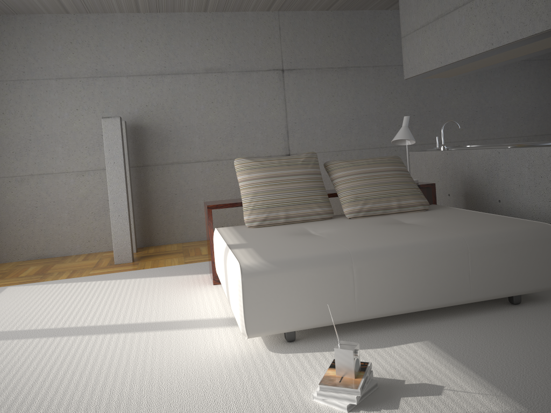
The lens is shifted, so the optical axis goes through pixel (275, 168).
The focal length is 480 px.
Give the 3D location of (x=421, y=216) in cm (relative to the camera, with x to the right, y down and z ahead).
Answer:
(120, 40, 391)

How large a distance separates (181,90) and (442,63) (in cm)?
337

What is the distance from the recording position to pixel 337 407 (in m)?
2.08

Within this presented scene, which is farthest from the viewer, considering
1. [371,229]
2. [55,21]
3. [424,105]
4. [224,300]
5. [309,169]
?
[424,105]

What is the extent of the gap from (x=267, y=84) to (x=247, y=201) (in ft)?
10.1

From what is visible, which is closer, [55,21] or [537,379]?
[537,379]

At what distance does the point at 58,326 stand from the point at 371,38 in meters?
5.63

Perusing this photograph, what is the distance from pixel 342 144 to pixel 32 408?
5415 mm

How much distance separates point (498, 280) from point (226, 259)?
5.80ft

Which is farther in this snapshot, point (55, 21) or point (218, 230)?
point (55, 21)

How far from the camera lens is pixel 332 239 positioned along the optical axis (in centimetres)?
323

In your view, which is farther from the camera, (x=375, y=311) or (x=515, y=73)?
(x=515, y=73)

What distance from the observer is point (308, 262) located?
2784 mm

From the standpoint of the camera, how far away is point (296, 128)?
6861 millimetres

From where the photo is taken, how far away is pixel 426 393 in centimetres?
215

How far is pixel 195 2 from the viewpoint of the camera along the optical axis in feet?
20.1

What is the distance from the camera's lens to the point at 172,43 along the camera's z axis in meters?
6.47

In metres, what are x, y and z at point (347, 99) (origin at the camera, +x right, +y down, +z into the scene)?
(1.07, -1.02, 7.02)

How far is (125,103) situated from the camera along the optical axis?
20.8 feet

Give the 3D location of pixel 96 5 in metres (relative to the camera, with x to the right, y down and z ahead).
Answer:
(-2.23, -2.04, 5.93)

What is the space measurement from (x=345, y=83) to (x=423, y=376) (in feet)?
17.1

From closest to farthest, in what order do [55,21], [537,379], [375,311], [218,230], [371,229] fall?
1. [537,379]
2. [375,311]
3. [371,229]
4. [218,230]
5. [55,21]

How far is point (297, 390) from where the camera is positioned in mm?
2263
